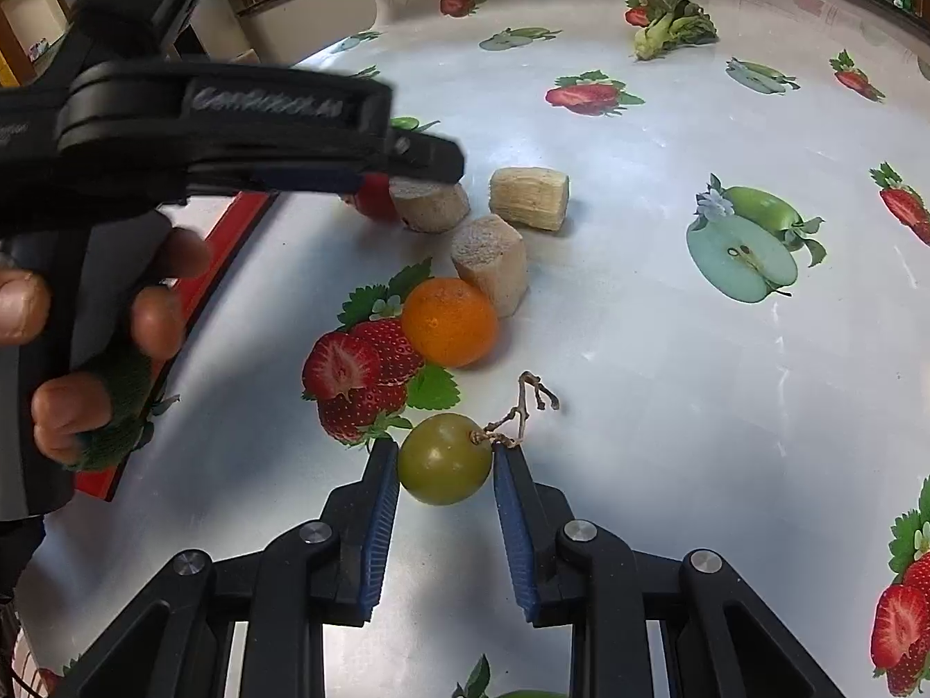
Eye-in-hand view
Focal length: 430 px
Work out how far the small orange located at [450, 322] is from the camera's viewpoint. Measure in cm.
15.1 cm.
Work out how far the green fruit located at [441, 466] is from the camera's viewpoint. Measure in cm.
11.3 cm.
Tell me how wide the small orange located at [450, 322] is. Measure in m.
0.036 m.
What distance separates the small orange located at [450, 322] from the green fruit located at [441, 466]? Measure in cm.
5.6 cm.
